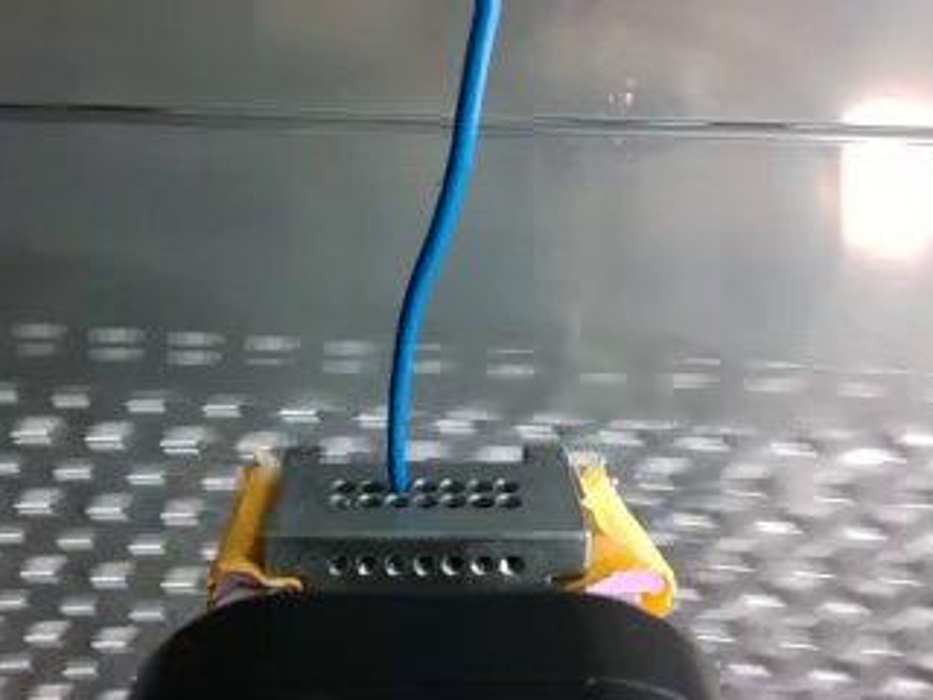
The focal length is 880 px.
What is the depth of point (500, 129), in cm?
19.6
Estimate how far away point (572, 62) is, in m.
0.190
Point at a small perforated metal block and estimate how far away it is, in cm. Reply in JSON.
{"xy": [485, 523], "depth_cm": 11.2}
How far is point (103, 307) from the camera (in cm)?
21.9
